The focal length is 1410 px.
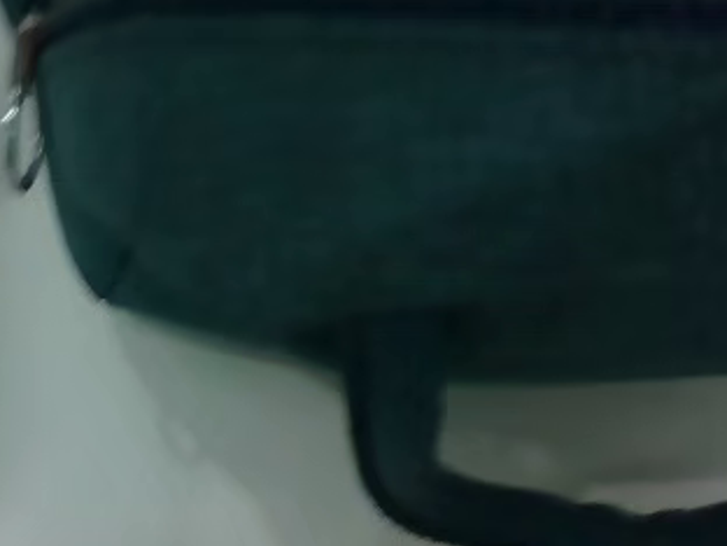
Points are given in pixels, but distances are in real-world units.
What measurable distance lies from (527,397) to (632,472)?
3.3cm

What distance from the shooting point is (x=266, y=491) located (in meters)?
0.368

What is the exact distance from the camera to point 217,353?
38.6 cm

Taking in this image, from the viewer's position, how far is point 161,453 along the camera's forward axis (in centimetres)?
37.2

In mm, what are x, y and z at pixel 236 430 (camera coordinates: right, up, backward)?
(-34, -42, -375)

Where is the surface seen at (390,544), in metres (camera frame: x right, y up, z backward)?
(0.007, -0.070, -0.362)

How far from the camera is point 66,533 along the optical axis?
0.360 metres

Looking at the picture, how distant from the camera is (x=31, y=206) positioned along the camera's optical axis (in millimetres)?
407

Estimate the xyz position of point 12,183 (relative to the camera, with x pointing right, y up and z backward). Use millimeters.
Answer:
(-103, 27, -410)

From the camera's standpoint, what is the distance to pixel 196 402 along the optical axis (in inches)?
14.93

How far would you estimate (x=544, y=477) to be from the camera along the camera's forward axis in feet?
1.232

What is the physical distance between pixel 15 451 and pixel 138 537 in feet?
0.138

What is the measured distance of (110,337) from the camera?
1.271 feet

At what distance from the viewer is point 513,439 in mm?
380

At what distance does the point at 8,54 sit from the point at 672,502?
23.6 cm
